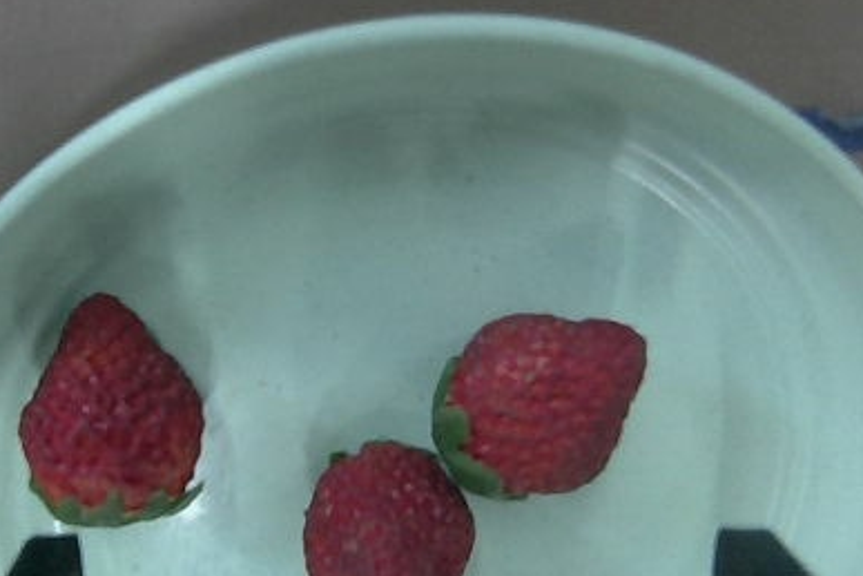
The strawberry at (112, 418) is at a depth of 16.9 cm.
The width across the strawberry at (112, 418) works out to 2.9 cm.
